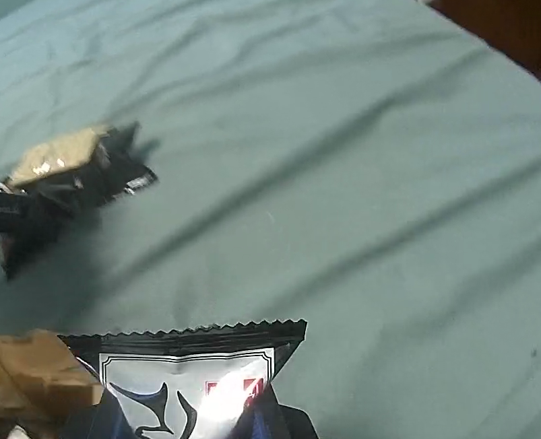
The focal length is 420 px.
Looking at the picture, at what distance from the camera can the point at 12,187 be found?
292mm

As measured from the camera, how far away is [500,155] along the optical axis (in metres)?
0.287

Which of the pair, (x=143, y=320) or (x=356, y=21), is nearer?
(x=143, y=320)

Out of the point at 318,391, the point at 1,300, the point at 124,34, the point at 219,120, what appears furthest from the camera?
the point at 124,34

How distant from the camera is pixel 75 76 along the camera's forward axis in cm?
44.5

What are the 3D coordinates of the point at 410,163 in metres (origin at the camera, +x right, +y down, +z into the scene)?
(0.102, -0.042, 0.291)

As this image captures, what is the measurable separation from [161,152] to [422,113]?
0.214 meters

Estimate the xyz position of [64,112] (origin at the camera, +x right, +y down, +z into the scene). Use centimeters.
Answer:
(-21.3, -12.0, 40.2)

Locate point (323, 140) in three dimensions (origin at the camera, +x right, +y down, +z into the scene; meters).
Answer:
(0.041, -0.060, 0.313)

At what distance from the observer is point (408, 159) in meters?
0.293

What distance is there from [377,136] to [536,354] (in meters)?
0.189

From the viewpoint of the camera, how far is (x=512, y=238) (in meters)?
0.245

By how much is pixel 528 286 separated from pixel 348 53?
262 millimetres

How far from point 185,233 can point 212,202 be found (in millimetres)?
30

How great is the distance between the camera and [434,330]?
21.8cm

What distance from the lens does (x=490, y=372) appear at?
0.652 feet

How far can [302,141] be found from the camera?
316mm

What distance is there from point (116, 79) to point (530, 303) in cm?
42.7

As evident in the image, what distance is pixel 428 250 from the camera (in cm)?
24.8

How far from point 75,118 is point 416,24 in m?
0.373

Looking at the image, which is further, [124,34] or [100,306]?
[124,34]

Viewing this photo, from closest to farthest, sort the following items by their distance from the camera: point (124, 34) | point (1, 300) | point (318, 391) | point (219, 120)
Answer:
point (318, 391), point (1, 300), point (219, 120), point (124, 34)

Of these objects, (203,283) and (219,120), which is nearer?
(203,283)
